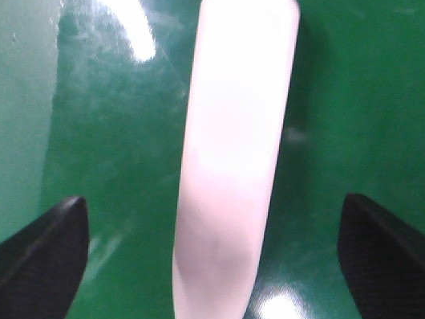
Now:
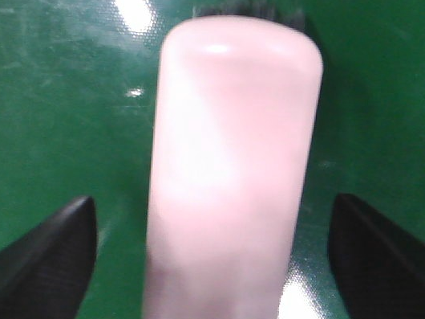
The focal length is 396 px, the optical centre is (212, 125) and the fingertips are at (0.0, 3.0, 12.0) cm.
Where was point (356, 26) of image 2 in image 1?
[328, 7]
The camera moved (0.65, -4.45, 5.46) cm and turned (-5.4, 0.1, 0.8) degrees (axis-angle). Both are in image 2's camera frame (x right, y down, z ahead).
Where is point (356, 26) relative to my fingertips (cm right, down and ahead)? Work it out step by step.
In image 1: (328, 7)
Lens distortion: small
Corrected for the turn = (328, 7) rotated by (5.4, -0.1, -0.8) degrees = (329, -37)
Disparity in y = -37 - 26 = -63 px
Pixels from centre = -37 - 125 = -162 px
Depth = (focal length · move down - pixels from centre · move ahead) / disparity = (396 · (-4.45) - (-162) · 5.46) / (-63) = (-1762.2 - (-884.52)) / (-63) = -877.68 / (-63) = 13.9 cm
Right of the camera = (x - centre x) · depth / focal length = (356 - 212) · 13.9 / 396 = 5.1 cm
Down from the camera = (y - centre y) · depth / focal length = (26 - 125) · 13.9 / 396 = -3.5 cm
Offset = (right, down, depth) - fingertips = (5.1, -3.5, 13.9) - (0.0, 3.0, 12.0) = (5.1, -6.5, 1.9) cm
Would the fingertips close on that exact spot? no
